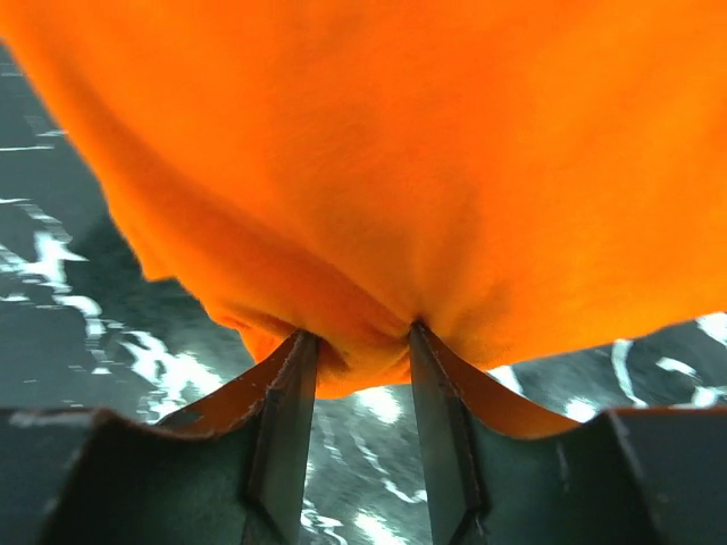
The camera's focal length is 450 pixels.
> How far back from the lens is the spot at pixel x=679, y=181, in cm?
roughly 13 cm
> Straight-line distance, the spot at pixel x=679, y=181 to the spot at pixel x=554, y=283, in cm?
roughly 5 cm
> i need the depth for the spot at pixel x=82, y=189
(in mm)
roughly 139 mm
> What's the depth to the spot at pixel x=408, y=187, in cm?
roughly 13 cm
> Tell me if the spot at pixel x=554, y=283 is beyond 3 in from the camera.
yep
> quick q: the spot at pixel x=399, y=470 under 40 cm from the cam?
yep
